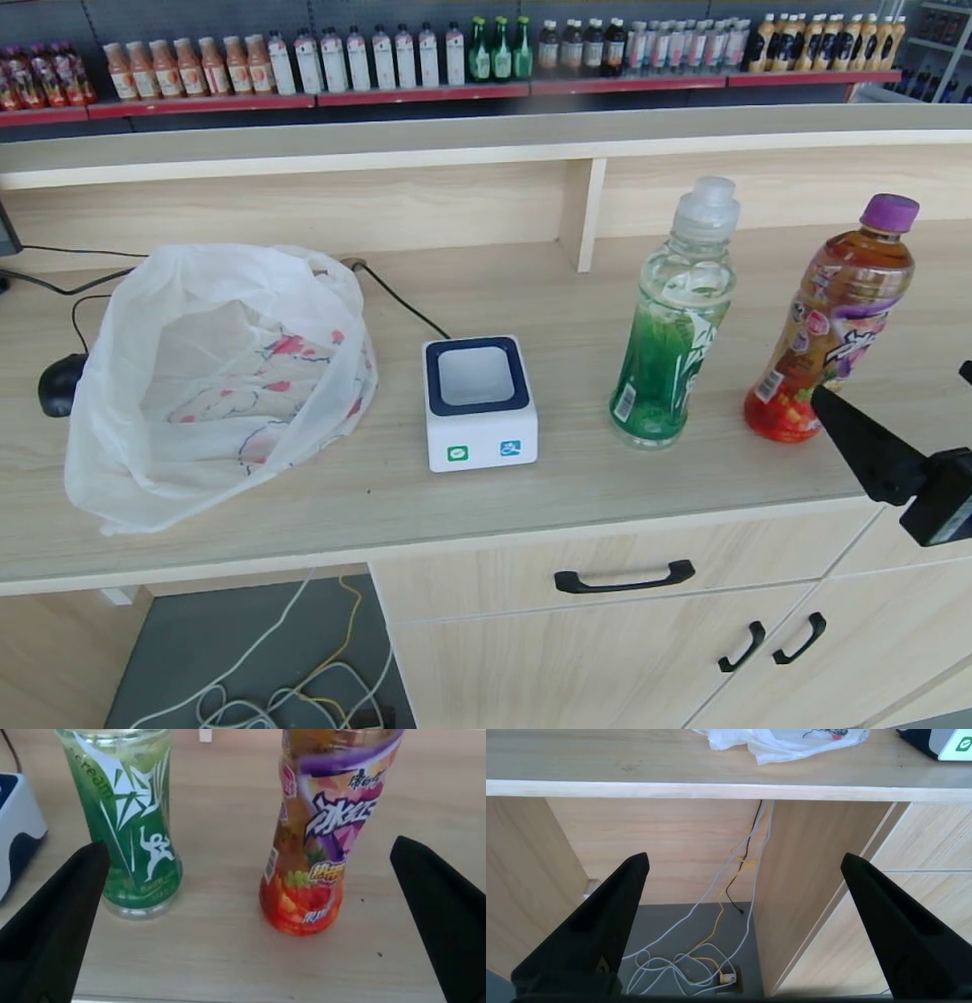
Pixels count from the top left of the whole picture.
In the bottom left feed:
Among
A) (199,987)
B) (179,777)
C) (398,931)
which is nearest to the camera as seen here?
(199,987)

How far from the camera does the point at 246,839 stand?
379 millimetres

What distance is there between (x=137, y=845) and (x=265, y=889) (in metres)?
0.103

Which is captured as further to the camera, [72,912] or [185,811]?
[185,811]

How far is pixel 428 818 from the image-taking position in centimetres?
42.1

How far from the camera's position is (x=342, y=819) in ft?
0.676

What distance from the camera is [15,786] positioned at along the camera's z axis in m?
0.306

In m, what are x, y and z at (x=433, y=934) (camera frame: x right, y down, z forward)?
(0.051, 0.019, 0.102)

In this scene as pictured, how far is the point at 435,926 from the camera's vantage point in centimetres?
10.0

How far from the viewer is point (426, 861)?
10.8 cm

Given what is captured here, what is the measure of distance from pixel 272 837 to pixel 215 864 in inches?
2.79

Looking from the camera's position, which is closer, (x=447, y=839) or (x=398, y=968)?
(x=398, y=968)

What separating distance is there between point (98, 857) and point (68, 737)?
10.6 cm

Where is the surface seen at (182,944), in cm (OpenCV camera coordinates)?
(-4.8, 6.2, 28.7)

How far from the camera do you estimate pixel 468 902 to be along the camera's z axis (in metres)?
0.092

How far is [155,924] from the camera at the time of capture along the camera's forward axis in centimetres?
29.8

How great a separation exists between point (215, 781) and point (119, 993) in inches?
11.10
